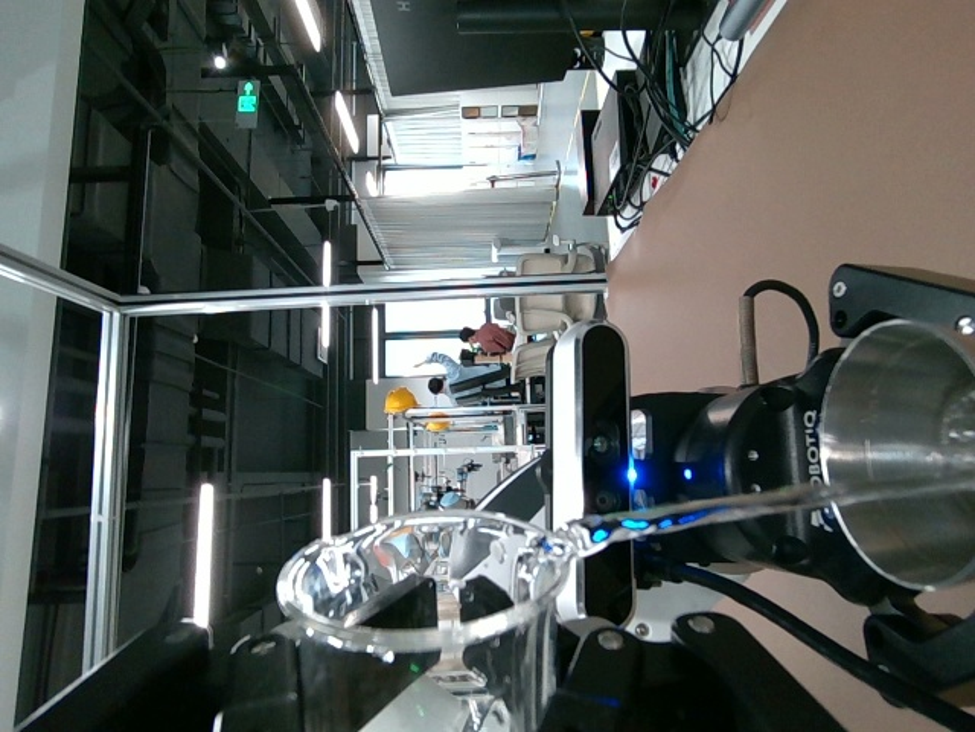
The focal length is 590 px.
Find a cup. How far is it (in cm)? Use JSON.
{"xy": [421, 613], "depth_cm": 13.2}
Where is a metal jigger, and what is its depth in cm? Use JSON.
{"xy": [899, 404], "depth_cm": 15.2}
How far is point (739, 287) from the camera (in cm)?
68.3
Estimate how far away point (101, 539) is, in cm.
125.8
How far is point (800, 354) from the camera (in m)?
0.559
